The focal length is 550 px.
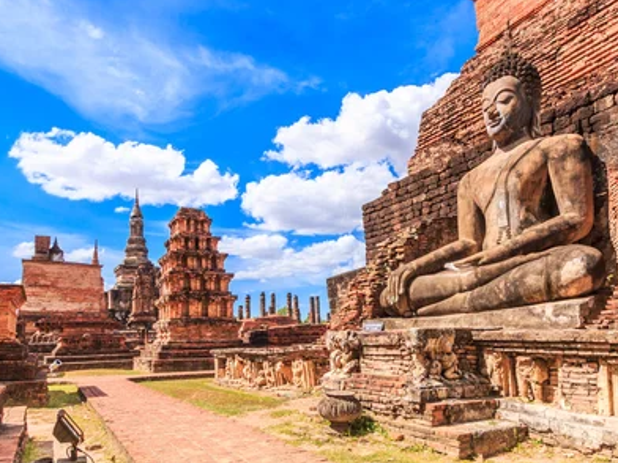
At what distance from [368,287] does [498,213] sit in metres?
2.56

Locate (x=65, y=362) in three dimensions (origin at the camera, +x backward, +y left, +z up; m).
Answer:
(-20.43, 8.74, -4.75)

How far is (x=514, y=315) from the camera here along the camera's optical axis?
577cm

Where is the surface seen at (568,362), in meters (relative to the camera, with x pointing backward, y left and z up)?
(-4.66, -2.28, -1.16)

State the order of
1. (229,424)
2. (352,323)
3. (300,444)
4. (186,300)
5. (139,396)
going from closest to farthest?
1. (300,444)
2. (229,424)
3. (352,323)
4. (139,396)
5. (186,300)

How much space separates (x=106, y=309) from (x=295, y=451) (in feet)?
114

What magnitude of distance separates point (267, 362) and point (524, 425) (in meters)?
6.72

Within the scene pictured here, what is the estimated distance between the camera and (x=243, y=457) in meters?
4.82

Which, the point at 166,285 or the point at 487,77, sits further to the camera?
the point at 166,285

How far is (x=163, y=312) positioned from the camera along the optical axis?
20.8 meters

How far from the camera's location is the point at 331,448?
5.15 m

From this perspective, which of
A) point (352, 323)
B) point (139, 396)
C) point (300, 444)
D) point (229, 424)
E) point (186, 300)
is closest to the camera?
point (300, 444)

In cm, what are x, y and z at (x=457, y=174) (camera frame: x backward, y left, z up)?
(-888, -248, 95)

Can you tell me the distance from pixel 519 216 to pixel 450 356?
87.0 inches

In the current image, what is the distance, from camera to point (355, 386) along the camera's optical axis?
612 cm

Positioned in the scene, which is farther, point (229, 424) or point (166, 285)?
point (166, 285)

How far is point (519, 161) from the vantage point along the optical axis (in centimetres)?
665

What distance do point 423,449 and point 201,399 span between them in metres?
5.89

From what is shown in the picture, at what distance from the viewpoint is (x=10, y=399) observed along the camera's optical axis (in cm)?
996

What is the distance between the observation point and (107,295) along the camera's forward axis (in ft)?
126

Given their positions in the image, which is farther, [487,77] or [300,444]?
[487,77]

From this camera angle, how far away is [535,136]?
279 inches

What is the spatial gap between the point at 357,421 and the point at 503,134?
13.6 ft
